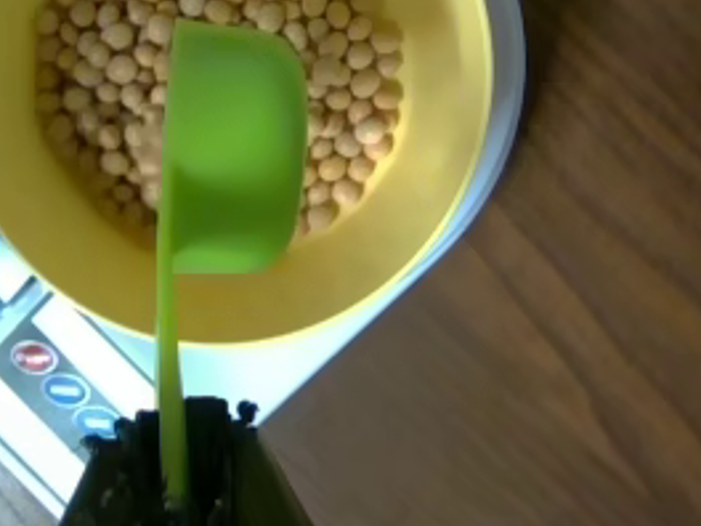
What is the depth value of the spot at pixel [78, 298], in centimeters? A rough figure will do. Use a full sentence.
From the lens, the spot at pixel [78, 298] is about 19 cm away.
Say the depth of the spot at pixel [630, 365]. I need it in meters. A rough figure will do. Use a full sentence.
The estimated depth of the spot at pixel [630, 365] from the camera is 0.29 m.
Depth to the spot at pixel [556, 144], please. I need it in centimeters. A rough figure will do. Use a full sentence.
The estimated depth of the spot at pixel [556, 144] from the camera is 27 cm.
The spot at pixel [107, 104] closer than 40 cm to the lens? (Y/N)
Y.
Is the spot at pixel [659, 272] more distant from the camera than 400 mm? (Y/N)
N.
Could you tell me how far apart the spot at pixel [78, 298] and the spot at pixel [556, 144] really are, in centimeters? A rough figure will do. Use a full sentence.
The direct distance between the spot at pixel [78, 298] and the spot at pixel [556, 144] works out to 15 cm.
